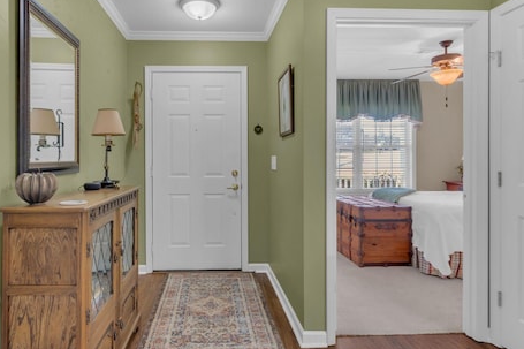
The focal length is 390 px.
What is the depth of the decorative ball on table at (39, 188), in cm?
156.8
